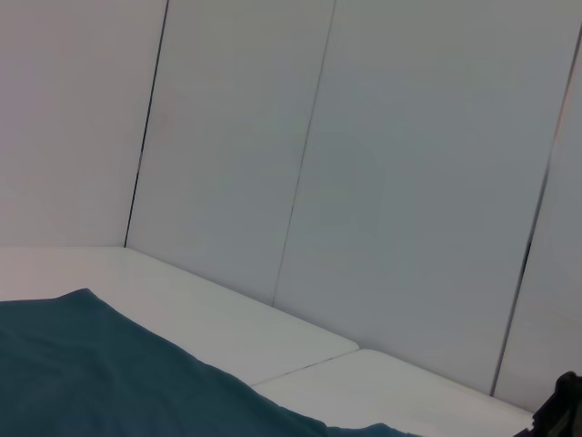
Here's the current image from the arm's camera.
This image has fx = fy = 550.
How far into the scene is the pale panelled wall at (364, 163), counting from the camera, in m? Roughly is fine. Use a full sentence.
The distance from the camera to the pale panelled wall at (364, 163) is 0.89 metres.
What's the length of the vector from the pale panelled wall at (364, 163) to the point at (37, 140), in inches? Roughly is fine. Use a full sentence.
The actual distance between the pale panelled wall at (364, 163) and the point at (37, 140) is close to 22 inches.
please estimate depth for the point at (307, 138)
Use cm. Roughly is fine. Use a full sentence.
The estimated depth of the point at (307, 138) from the camera is 95 centimetres.
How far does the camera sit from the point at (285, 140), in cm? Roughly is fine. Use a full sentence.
The point at (285, 140) sits 97 centimetres from the camera.
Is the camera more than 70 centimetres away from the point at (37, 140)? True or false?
true
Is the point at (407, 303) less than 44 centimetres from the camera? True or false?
false
